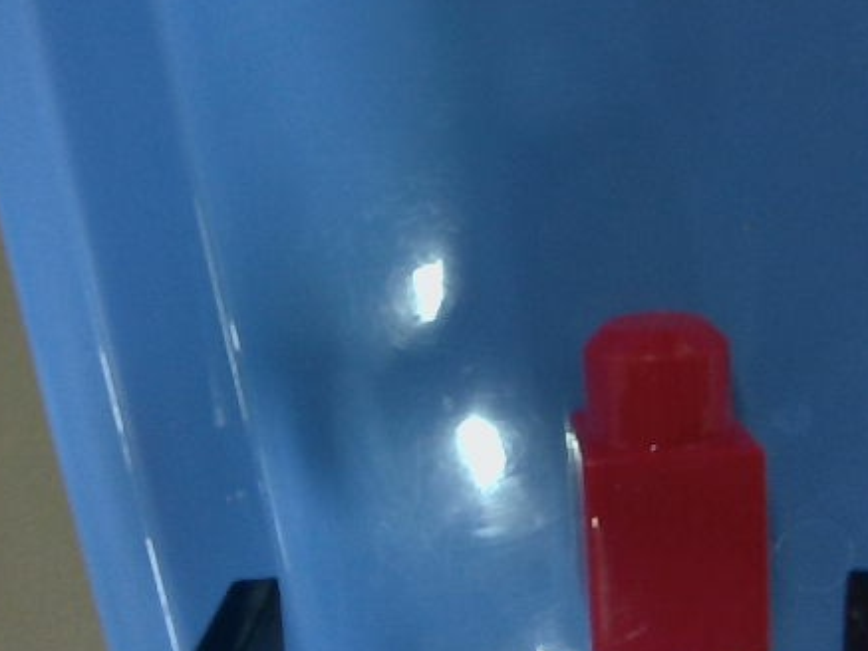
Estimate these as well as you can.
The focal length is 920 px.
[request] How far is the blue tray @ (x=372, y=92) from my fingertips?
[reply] 9.9 centimeters
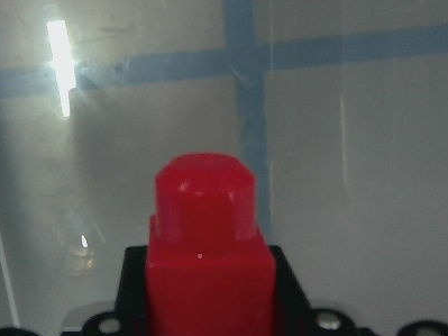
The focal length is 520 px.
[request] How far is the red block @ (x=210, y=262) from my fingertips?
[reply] 4.4 centimeters
